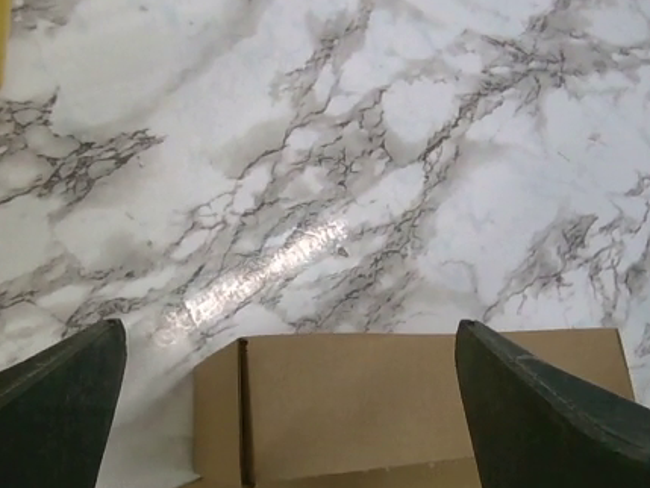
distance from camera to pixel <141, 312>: 28.8 centimetres.
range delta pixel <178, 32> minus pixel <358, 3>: -6.0 centimetres.
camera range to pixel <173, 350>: 28.8 centimetres.
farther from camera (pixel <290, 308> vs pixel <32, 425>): Pixel <290, 308>.
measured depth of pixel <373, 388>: 21.9 centimetres.
